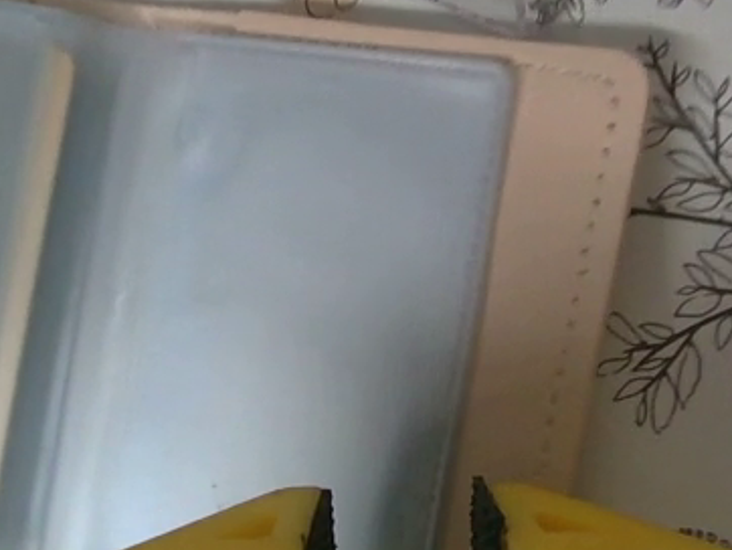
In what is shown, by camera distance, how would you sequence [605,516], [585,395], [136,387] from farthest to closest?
[136,387] → [585,395] → [605,516]

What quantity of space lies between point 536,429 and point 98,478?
6.8 cm

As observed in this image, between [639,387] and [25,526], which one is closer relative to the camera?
[639,387]

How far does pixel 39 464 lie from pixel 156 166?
5.0 centimetres

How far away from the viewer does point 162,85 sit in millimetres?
117

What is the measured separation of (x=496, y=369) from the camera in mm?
105

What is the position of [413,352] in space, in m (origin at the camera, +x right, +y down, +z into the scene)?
(0.007, 0.011, 0.109)

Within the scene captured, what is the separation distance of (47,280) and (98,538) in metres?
0.040

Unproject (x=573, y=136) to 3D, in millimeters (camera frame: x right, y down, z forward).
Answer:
(27, -18, 101)

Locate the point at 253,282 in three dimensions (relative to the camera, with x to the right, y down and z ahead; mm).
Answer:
(-16, 1, 115)

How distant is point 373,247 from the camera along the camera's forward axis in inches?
4.30

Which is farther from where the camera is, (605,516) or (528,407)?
(528,407)

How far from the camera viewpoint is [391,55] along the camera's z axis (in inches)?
4.27

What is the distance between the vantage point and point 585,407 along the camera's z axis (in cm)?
10.1

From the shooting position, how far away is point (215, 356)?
11.7cm

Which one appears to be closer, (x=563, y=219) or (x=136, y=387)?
(x=563, y=219)

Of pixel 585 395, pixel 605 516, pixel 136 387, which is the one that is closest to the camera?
pixel 605 516

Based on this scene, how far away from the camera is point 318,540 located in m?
0.082

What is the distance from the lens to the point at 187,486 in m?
0.120

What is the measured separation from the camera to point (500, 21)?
0.104 meters

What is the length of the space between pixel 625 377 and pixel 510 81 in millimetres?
41

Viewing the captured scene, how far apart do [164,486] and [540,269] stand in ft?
0.211
